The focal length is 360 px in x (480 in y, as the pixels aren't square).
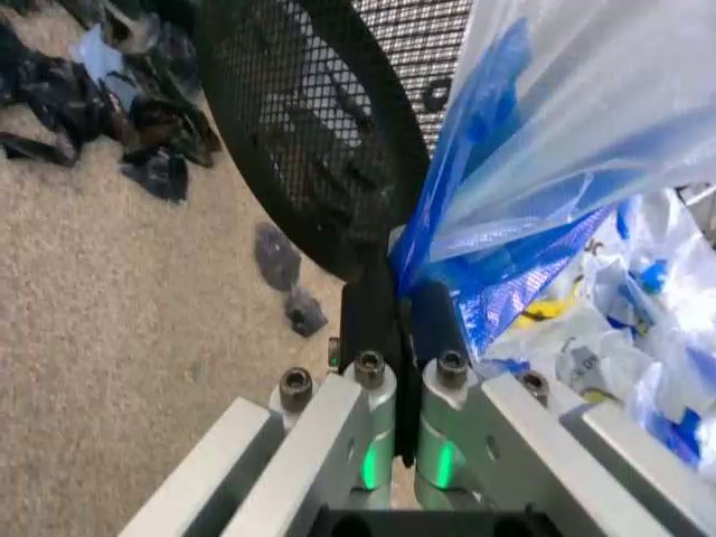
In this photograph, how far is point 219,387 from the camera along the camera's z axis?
307mm

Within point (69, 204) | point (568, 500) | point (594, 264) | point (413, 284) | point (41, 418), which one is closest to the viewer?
point (568, 500)

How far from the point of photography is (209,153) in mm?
388

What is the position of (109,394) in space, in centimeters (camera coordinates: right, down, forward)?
(-17.2, 6.3, 24.7)

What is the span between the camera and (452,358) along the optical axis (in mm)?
93

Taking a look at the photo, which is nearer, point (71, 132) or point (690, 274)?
point (71, 132)

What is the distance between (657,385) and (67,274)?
0.761 meters

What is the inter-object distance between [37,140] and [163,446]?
0.197 meters

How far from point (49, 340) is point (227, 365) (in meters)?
0.125

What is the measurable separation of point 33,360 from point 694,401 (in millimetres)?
846

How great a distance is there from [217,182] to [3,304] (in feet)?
0.646

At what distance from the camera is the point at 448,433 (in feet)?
0.285

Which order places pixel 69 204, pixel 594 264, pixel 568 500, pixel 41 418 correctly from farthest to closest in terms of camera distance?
pixel 594 264 → pixel 69 204 → pixel 41 418 → pixel 568 500

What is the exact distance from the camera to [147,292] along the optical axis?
29.1 cm

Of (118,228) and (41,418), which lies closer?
(41,418)

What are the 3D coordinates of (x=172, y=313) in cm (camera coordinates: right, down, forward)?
(-15.5, 2.6, 30.1)

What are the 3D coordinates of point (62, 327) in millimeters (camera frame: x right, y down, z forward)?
(-200, 28, 242)

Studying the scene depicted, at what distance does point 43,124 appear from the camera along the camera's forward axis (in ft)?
0.899

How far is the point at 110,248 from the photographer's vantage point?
28.2 cm

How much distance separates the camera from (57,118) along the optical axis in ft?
0.910

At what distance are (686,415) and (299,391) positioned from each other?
0.727 m

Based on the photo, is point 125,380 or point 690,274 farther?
point 690,274

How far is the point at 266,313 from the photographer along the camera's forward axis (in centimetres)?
37.1
